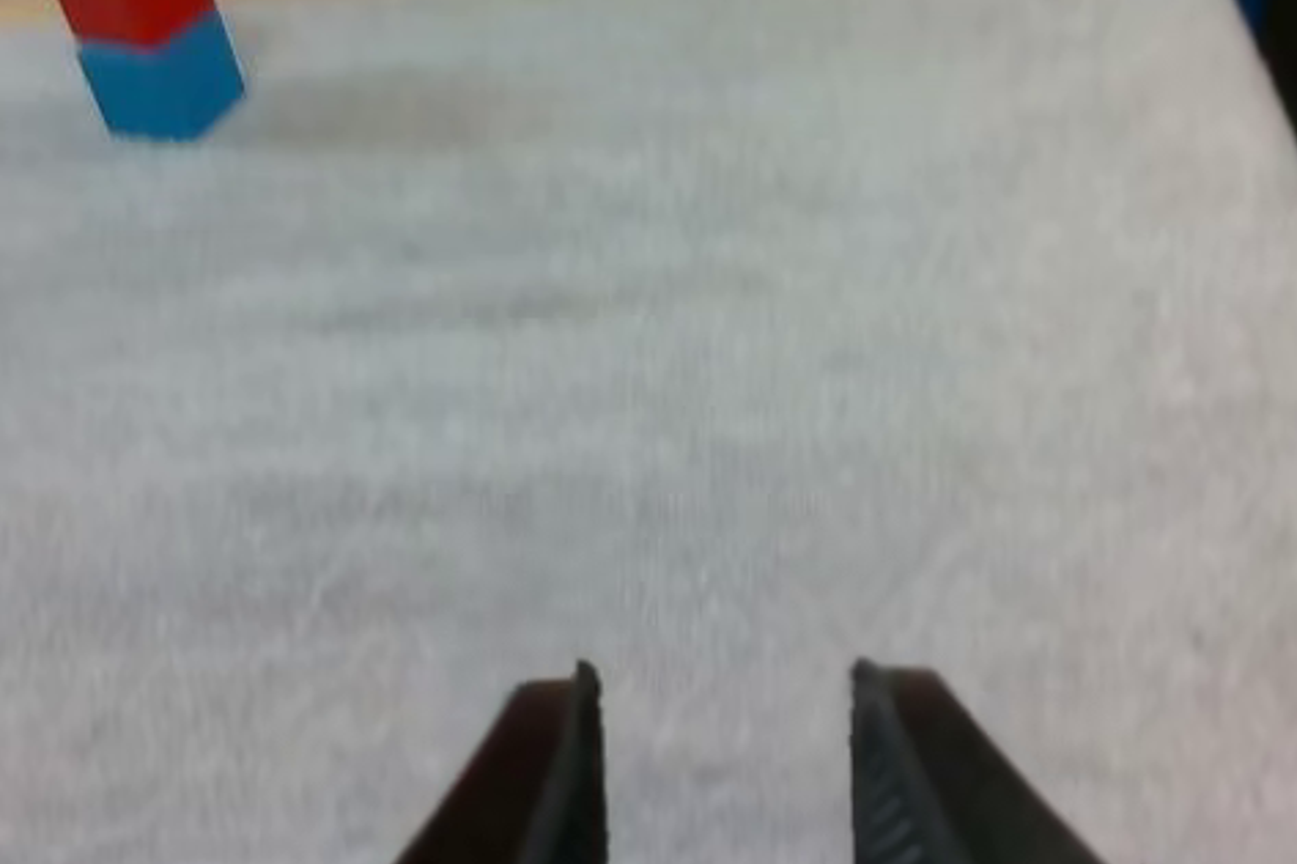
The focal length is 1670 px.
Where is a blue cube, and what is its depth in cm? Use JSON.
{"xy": [160, 91], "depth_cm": 63.1}
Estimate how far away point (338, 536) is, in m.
0.479
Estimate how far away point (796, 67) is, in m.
0.638
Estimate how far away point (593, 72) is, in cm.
65.1
